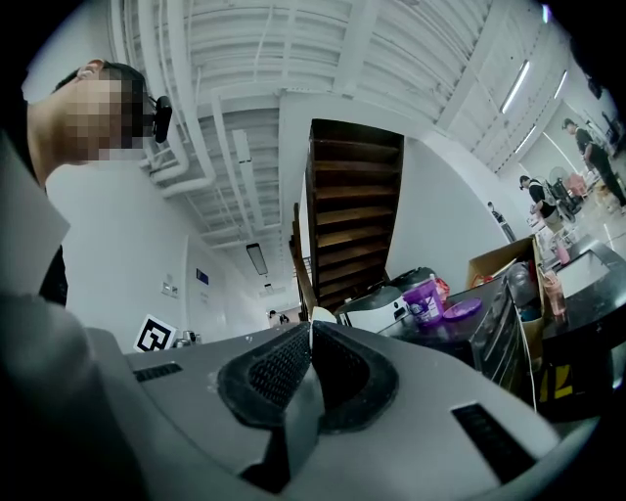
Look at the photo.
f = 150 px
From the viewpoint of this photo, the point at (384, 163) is 1.611 meters away.
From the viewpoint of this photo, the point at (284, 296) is 4.978 meters away.
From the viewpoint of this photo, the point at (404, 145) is 1.451 meters away.
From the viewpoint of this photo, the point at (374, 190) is 1.666 meters away.
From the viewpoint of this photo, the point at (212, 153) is 1.044 meters away.
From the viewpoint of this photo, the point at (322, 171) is 1.337 meters away.
